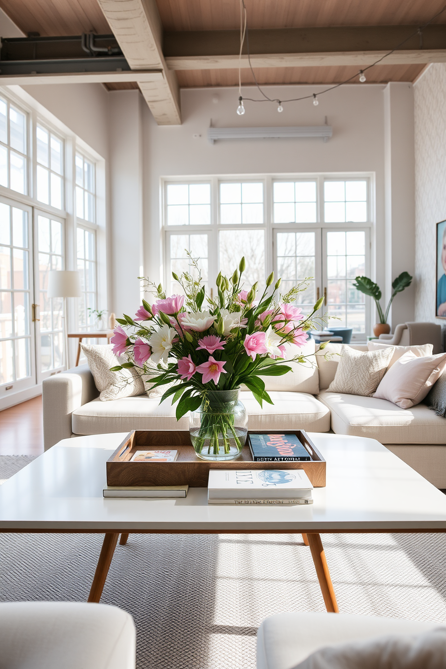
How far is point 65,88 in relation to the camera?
5.75 m

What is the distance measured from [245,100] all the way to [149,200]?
2.03 meters

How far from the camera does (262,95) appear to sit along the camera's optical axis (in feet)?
23.1

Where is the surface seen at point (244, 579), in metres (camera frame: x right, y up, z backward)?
(0.08, -0.89, -1.74)

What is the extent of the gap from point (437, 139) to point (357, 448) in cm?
545

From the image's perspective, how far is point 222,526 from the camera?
121 cm

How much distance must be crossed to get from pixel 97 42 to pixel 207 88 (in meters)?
2.46

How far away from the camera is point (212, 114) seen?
23.2 ft

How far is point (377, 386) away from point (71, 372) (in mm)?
1940

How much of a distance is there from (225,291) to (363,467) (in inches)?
30.1

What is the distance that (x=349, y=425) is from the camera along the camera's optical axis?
257 cm

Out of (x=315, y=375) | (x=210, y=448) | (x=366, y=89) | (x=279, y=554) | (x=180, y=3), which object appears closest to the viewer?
(x=210, y=448)

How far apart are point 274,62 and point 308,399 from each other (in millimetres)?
3868

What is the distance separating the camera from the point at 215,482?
135 cm

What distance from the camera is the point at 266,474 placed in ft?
4.64

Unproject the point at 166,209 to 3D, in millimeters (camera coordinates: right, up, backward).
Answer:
(-877, 1940, -7445)

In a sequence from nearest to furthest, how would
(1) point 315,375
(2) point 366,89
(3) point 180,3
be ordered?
(1) point 315,375 → (3) point 180,3 → (2) point 366,89

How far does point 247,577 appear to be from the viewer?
1754mm

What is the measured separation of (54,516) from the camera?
1.26 metres

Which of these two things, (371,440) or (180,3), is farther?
(180,3)

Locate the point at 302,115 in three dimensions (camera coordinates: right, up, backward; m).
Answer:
(1.17, 3.20, -7.02)

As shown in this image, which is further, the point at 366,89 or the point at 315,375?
the point at 366,89
